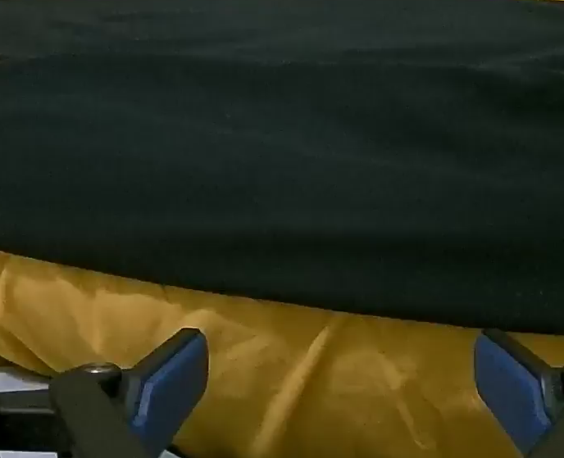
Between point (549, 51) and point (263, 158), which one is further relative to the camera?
point (549, 51)

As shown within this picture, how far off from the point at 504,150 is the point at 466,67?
64 millimetres

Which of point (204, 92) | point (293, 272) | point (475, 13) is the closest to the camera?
point (293, 272)

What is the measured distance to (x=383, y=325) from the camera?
29.9 cm

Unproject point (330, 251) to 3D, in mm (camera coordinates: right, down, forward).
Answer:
(23, 11, 297)

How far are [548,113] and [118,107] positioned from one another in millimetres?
258

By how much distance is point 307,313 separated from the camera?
11.81 inches

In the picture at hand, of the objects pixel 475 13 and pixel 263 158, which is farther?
pixel 475 13

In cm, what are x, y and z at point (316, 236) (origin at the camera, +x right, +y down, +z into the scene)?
(1.7, 0.4, 30.0)

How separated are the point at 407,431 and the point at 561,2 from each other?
39.3 centimetres

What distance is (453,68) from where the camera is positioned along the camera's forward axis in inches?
14.08

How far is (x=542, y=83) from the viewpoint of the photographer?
1.126ft

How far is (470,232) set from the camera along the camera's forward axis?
0.296 metres

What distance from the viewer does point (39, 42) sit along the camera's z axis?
463mm

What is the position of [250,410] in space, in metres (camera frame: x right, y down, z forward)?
(-0.018, 0.098, 0.322)

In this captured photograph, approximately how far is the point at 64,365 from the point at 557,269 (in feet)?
0.878

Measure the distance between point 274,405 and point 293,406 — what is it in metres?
0.011

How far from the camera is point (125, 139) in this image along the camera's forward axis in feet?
1.111

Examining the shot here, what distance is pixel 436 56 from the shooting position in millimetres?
412

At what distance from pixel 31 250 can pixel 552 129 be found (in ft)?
0.985

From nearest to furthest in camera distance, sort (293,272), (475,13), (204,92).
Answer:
(293,272), (204,92), (475,13)

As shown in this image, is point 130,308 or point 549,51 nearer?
point 130,308

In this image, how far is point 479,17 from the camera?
0.459 meters
